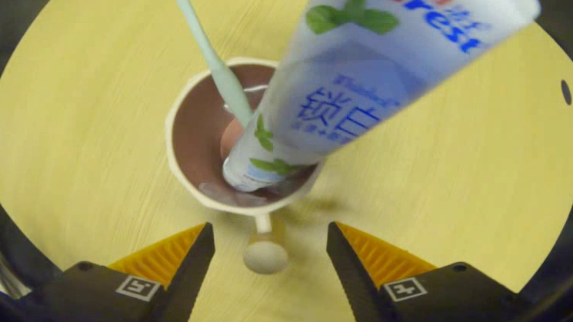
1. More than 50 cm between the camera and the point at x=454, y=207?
No
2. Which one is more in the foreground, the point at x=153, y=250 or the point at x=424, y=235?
The point at x=153, y=250
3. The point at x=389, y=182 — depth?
Around 23.8 cm
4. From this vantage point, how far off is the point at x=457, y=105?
Around 23.7 cm
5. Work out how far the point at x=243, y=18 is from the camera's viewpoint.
Around 23.0 cm
